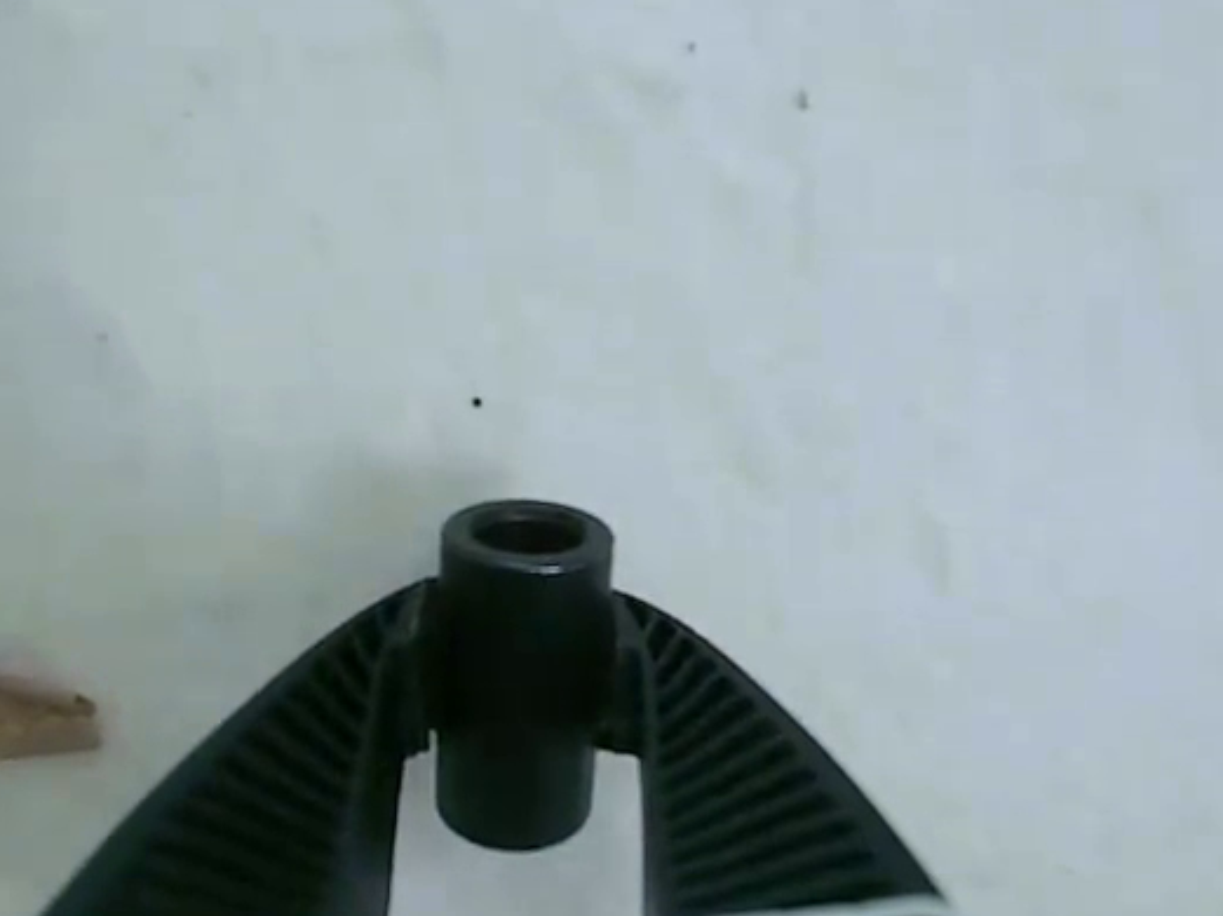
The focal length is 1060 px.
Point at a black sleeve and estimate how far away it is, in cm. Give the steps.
Position in the image: (517, 696)
Opposite edges: (515, 500), (529, 847)
Span in pixels = √((529 − 515)² + (847 − 500)²) = 347 px
Actual span ≈ 4.0 cm
Distance = focal length × actual span / span in pixels = 1060 × 4.0 / 347 = 12.2 cm
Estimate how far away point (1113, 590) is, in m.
0.14
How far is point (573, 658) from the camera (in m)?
0.12
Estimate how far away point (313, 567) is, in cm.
13.4
